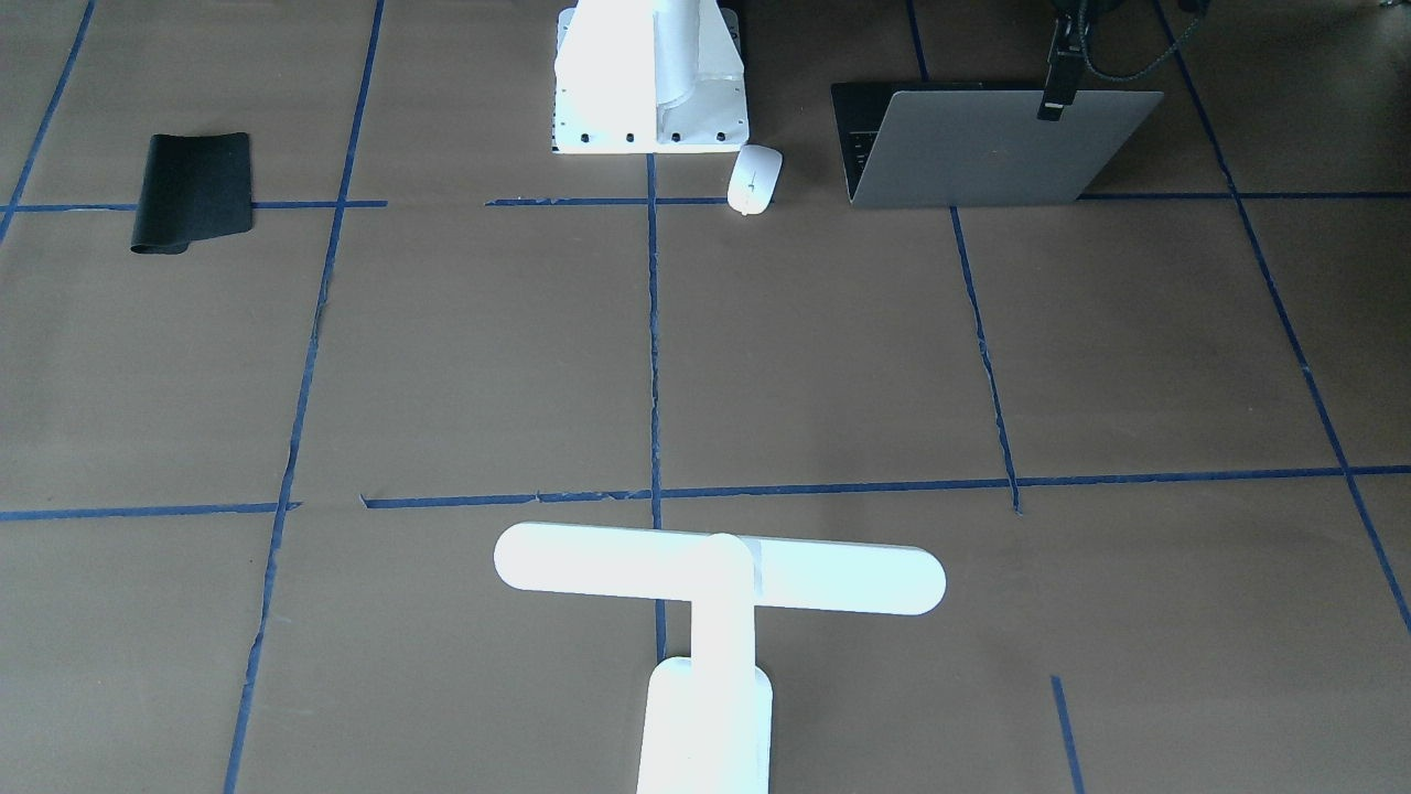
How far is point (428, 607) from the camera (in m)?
0.778
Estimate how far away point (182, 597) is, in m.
0.775
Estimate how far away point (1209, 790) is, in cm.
73.9
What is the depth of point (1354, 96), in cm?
113.6
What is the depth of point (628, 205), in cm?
99.0
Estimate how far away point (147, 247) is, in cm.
92.7
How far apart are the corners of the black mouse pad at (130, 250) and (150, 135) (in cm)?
18.5
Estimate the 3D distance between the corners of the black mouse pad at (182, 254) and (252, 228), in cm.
8.5
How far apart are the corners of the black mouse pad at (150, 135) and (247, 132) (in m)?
0.120
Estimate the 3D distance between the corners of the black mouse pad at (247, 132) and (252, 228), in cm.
15.1
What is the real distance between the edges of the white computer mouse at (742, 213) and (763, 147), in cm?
10.6
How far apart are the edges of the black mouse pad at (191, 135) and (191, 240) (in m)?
0.162
